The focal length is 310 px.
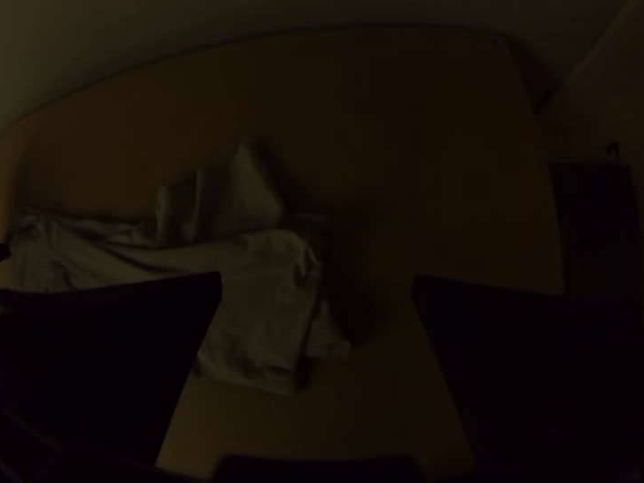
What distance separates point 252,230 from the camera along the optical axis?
34.2 cm

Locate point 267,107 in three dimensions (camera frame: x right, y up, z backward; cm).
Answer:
(-6.9, 17.0, -36.2)

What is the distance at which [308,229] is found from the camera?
329 mm

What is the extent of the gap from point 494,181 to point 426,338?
7.87 inches

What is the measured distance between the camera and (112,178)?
37.8cm

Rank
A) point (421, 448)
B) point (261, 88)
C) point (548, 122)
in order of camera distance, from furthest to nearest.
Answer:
point (548, 122) > point (261, 88) > point (421, 448)

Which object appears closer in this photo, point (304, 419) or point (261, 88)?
point (304, 419)

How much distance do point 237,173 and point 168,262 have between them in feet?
0.440

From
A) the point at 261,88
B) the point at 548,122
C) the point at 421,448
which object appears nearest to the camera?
the point at 421,448

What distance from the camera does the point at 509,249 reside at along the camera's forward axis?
1.027 feet

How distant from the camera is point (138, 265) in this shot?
1.076 feet

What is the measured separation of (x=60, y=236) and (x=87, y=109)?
0.791 feet

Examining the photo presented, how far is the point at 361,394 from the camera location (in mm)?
315

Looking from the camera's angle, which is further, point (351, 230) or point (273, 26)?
point (273, 26)

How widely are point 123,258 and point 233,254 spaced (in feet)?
0.518

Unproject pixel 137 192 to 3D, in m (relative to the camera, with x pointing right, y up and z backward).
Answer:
(-0.257, 0.061, -0.369)

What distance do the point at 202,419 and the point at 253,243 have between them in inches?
9.65

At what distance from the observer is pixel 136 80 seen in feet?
1.307

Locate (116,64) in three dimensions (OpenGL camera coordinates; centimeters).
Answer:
(-38.7, 31.6, -40.6)

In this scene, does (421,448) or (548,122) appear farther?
(548,122)

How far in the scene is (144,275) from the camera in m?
0.324

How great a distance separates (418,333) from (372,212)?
5.66 inches

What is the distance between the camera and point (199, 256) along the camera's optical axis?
319mm
